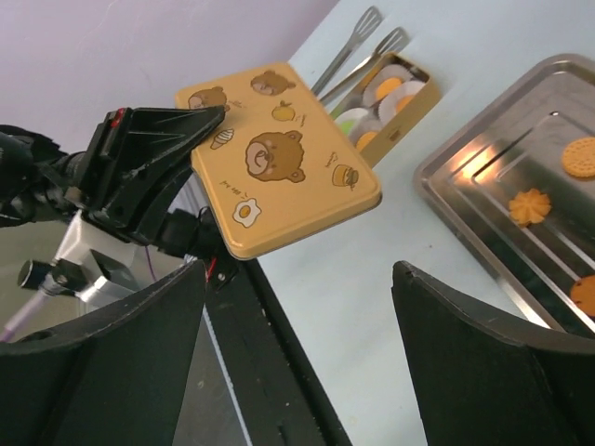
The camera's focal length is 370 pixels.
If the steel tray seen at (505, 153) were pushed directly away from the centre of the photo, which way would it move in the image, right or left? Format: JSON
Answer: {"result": "right"}
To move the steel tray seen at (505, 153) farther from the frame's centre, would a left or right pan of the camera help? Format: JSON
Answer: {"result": "left"}
